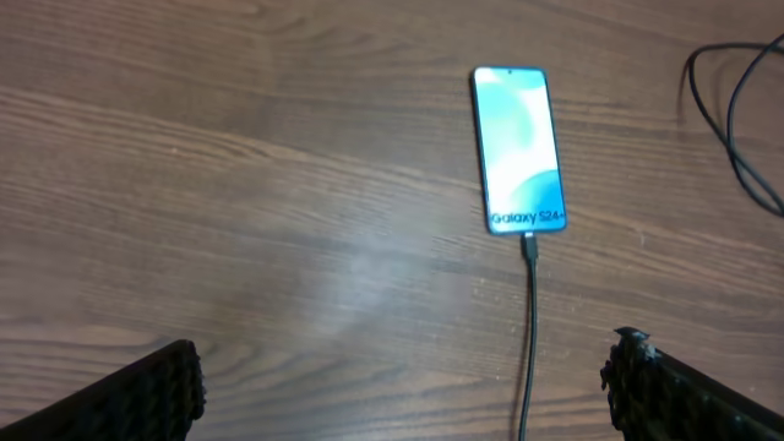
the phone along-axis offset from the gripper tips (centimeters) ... 29.4
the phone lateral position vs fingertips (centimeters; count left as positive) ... -11.3
